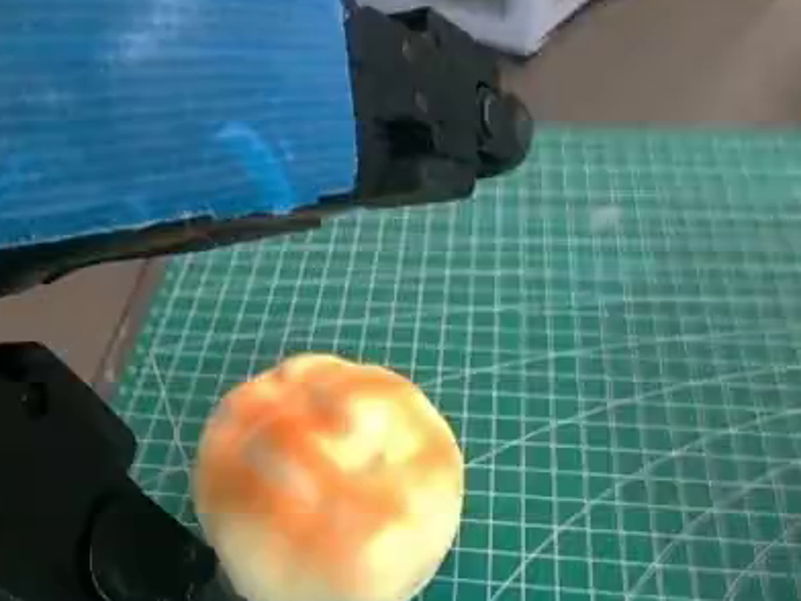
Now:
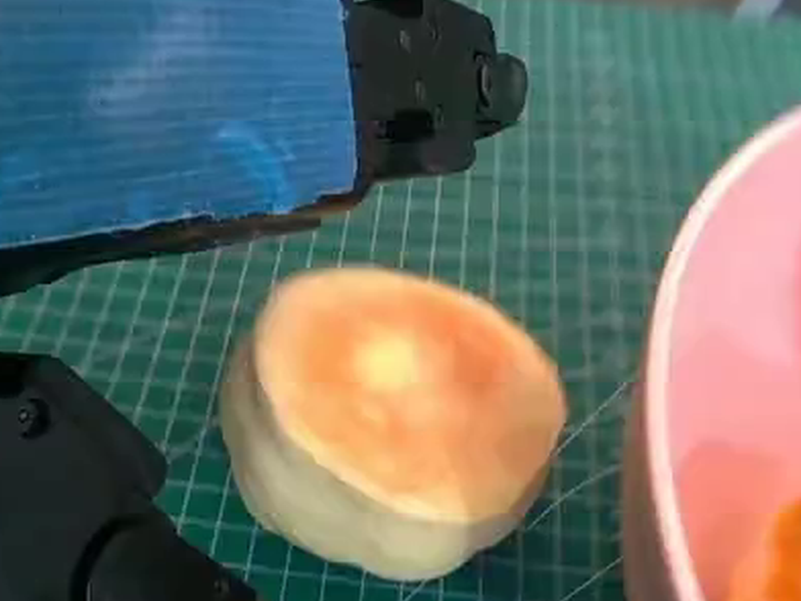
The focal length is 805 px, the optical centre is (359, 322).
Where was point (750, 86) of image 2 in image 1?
out of view
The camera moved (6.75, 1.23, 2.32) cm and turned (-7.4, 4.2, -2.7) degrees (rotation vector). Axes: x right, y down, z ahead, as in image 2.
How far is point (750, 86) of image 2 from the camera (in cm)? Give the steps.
Match in image 1: out of view, so can't triangulate
Depth: about 30.1 cm
